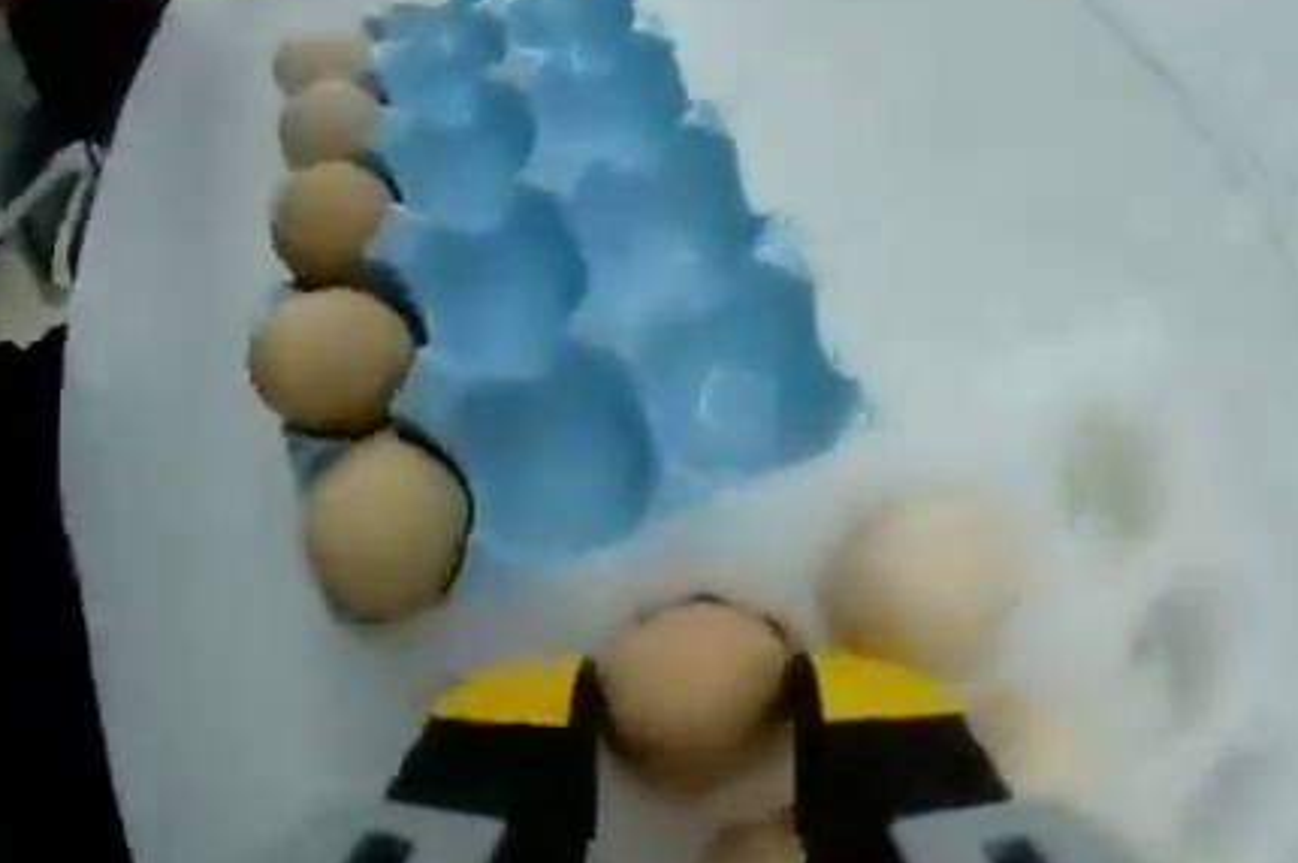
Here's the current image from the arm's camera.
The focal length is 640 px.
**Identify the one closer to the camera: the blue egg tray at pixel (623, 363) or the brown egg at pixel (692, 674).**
brown egg

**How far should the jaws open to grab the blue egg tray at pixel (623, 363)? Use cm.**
10

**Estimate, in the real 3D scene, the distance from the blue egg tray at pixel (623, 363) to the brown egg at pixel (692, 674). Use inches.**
3

